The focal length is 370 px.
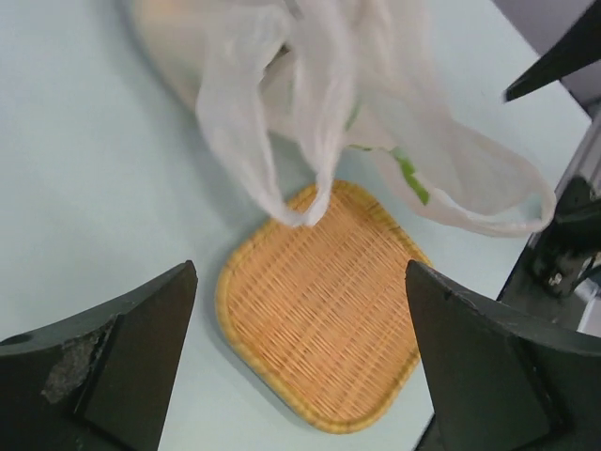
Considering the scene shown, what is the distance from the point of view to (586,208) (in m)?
0.47

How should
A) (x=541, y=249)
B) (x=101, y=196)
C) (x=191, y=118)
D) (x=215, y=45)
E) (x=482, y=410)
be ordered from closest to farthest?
(x=482, y=410), (x=215, y=45), (x=101, y=196), (x=191, y=118), (x=541, y=249)

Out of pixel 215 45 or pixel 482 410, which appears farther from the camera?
pixel 215 45

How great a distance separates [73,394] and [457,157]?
30.9 cm

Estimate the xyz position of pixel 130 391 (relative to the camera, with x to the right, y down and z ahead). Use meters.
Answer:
(-0.044, 0.042, 0.093)

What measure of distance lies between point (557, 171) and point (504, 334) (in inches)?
22.63

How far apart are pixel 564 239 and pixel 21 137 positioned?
60.9cm

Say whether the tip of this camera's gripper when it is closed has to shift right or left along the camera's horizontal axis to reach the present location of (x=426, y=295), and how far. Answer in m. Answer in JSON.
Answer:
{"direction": "right", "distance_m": 0.044}

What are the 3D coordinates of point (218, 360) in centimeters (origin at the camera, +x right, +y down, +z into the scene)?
(-7.1, 11.0, 30.6)

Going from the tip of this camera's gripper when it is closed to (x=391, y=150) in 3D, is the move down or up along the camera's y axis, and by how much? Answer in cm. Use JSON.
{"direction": "up", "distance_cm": 7.5}

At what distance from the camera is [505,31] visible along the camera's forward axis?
1.870ft

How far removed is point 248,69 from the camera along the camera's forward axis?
0.26 meters

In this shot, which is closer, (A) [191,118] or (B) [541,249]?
(A) [191,118]

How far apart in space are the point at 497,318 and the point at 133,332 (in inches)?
3.65

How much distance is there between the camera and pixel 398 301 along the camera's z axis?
1.214 ft

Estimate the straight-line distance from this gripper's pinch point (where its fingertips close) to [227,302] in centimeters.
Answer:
17.1

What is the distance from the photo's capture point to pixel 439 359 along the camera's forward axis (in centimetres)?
11.3

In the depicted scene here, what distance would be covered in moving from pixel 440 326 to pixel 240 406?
0.800 ft

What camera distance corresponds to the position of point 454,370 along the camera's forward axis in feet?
0.34

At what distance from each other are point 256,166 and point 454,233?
0.28 metres

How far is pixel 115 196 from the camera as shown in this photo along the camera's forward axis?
0.30m

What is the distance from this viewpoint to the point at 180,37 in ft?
0.93

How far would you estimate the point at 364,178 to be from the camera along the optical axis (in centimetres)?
40.4

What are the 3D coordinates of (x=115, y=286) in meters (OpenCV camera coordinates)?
(-0.150, 0.046, 0.290)

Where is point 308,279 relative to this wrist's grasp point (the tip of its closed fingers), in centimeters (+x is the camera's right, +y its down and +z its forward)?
(0.6, 3.0, 19.1)

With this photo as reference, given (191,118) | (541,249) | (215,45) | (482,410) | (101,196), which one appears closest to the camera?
(482,410)

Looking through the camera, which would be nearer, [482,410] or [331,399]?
[482,410]
